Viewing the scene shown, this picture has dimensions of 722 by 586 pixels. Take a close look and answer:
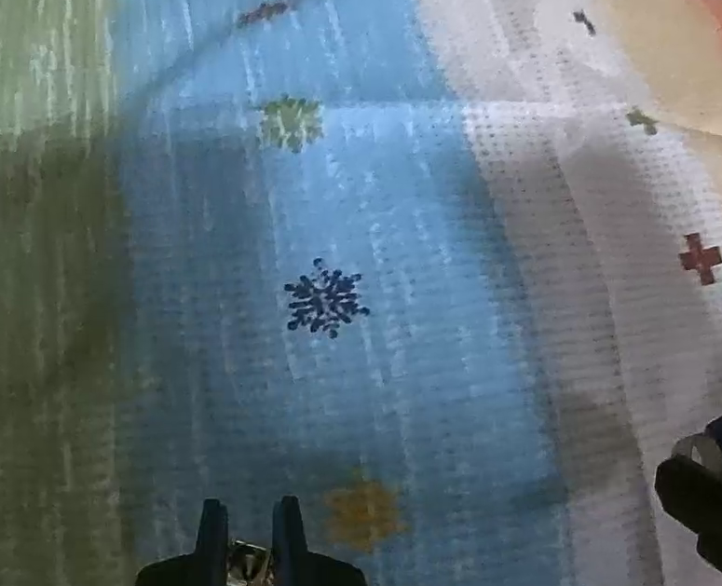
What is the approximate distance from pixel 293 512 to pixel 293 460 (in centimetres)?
3.0

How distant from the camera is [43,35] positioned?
179 millimetres

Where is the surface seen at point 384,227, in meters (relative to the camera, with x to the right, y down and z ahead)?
(0.007, -0.019, 0.168)

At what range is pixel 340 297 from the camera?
0.158 m

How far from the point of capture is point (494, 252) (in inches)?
6.73

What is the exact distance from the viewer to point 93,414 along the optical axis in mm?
133

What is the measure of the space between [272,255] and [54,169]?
75 millimetres

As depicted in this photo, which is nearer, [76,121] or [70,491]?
[70,491]

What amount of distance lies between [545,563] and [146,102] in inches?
7.26

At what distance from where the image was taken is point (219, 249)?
0.516ft

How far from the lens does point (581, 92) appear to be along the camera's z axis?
20.7 cm

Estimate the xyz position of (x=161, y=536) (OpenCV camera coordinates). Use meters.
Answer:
(-0.047, 0.059, 0.124)

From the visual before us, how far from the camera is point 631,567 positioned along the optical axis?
0.468 ft

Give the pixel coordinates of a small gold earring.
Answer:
(246, 567)

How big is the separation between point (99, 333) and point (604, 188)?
171mm

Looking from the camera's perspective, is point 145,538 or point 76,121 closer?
point 145,538

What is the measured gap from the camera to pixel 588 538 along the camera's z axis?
0.144 m

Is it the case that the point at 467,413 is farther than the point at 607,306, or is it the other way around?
the point at 607,306
